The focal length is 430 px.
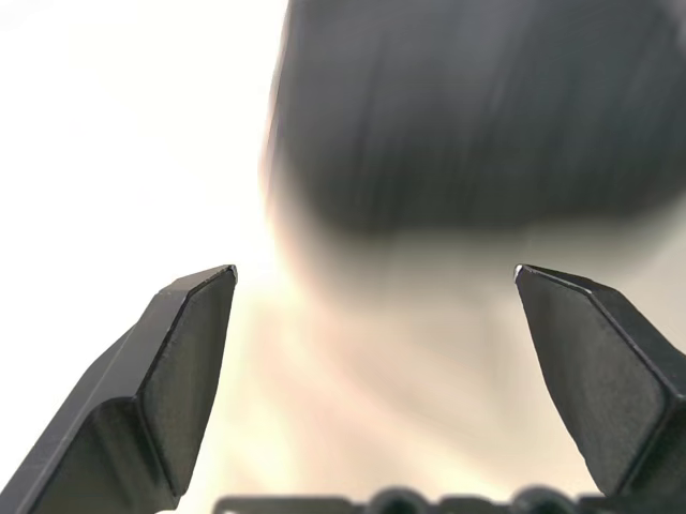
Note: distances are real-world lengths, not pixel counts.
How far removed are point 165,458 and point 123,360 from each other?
0.016 meters

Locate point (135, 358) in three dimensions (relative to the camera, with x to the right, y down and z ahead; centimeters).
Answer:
(-3.1, 1.5, 6.2)

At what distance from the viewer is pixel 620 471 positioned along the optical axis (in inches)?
2.59

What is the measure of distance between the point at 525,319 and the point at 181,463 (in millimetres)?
88

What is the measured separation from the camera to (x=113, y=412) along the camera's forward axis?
0.187ft

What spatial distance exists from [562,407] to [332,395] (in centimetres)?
6.0

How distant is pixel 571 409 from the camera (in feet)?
0.259

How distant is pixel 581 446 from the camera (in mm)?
76

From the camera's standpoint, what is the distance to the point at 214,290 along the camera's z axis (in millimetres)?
86

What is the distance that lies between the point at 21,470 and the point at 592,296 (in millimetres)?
90

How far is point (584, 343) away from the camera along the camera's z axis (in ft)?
0.246

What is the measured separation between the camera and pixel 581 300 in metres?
0.076

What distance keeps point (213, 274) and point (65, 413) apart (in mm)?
38

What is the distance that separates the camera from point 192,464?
0.240 ft

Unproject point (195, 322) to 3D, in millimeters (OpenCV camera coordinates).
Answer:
(-26, 11, 74)

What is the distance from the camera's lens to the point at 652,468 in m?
0.062

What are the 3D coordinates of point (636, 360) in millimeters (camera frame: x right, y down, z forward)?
(44, 15, 63)
